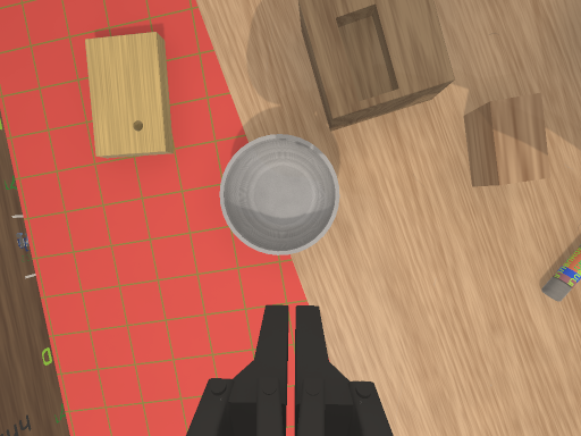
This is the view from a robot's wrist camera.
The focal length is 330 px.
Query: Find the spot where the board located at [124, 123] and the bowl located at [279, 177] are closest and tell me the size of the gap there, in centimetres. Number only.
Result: 5.7
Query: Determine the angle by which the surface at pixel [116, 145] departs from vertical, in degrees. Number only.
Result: 90
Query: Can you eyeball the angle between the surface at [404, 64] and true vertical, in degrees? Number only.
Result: 90
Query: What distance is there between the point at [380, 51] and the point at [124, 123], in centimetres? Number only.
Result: 20.3
